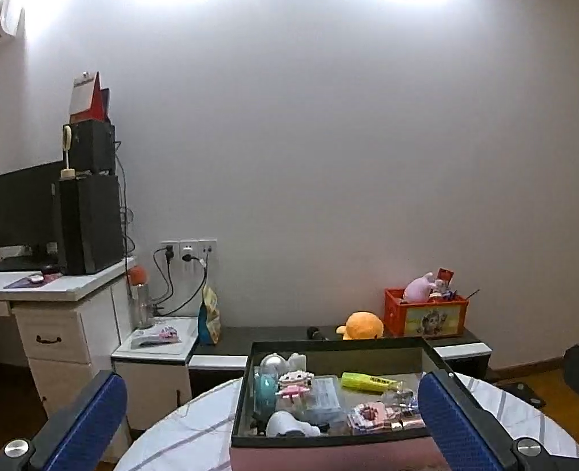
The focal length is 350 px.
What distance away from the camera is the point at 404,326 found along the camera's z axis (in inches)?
51.21

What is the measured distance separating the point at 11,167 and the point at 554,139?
9.334 ft

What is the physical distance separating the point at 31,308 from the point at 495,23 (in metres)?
2.409

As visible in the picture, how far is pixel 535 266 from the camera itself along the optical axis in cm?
152.2

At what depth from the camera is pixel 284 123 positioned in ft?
4.620

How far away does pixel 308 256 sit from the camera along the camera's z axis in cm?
147.5

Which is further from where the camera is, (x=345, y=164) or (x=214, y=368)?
(x=345, y=164)

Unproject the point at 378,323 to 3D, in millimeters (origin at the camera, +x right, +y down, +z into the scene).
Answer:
(330, 317, 1233)

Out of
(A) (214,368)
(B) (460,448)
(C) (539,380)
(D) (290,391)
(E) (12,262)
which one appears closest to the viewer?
(B) (460,448)

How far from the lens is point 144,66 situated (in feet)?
4.439

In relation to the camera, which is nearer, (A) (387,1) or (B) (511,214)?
(A) (387,1)

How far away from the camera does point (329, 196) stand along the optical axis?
144.9 cm

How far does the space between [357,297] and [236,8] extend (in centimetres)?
140.5

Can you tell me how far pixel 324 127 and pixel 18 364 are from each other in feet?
7.040

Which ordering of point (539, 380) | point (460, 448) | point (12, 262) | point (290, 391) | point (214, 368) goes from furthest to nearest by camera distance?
point (539, 380), point (12, 262), point (214, 368), point (290, 391), point (460, 448)

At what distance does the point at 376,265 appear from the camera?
1490 mm

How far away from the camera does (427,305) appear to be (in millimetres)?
1295

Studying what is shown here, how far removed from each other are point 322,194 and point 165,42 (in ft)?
3.227

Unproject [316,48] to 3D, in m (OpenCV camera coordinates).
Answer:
(0.124, -0.813, 1.373)

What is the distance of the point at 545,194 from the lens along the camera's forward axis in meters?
1.481

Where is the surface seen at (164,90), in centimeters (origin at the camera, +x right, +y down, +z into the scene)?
(-52.9, -63.9, 137.0)

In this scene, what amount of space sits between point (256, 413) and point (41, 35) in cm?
204.1

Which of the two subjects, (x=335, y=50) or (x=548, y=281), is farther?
(x=548, y=281)
